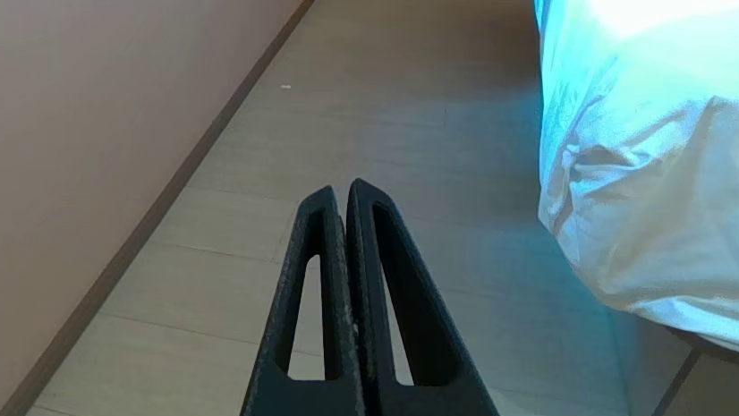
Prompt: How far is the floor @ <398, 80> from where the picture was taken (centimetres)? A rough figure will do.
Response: 178 cm

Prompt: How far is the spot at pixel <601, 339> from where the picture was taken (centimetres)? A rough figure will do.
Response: 102 cm

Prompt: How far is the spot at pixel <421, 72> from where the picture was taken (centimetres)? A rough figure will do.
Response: 182 cm

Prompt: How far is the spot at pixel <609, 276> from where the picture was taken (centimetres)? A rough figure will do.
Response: 65 cm

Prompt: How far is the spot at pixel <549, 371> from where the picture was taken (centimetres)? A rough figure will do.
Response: 95 cm

